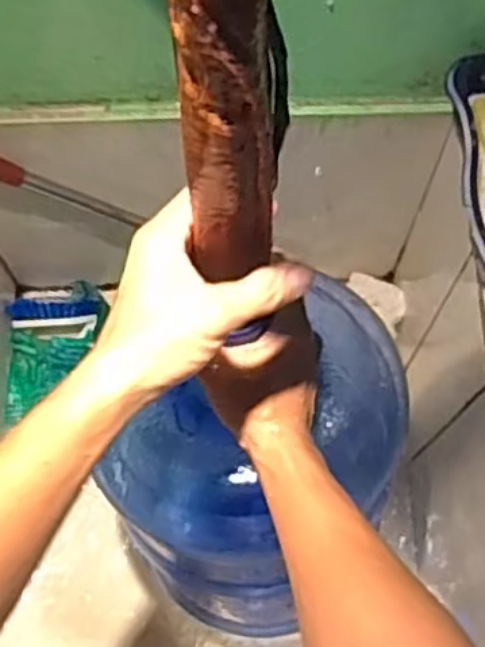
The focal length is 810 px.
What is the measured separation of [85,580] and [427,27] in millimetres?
698

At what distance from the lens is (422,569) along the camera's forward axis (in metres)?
0.931

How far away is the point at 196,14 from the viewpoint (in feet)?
0.877

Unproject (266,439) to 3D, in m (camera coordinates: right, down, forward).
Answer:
(0.016, 0.074, 0.511)

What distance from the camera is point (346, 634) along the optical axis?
403mm

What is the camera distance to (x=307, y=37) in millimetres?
648

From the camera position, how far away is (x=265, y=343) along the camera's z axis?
0.528 metres

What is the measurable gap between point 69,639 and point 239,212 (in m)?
0.705

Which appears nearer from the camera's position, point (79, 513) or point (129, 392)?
point (129, 392)

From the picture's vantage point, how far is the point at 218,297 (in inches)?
16.51

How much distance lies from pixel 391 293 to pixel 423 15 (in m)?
0.404

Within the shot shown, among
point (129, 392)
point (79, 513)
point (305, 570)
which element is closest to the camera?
point (129, 392)

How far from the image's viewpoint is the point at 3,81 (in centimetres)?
70.8

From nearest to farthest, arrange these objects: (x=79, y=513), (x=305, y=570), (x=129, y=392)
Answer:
(x=129, y=392) → (x=305, y=570) → (x=79, y=513)

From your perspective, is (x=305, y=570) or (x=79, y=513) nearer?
(x=305, y=570)

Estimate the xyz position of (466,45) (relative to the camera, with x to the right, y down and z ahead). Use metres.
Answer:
(0.187, -0.231, 0.676)

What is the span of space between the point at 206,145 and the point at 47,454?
6.38 inches

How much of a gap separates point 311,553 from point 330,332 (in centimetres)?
20.5

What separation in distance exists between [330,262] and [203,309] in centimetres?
63.9

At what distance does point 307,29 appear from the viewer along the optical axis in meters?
0.643

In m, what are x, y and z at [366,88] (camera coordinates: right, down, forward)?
(0.109, -0.205, 0.711)

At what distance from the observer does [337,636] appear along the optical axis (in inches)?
15.94
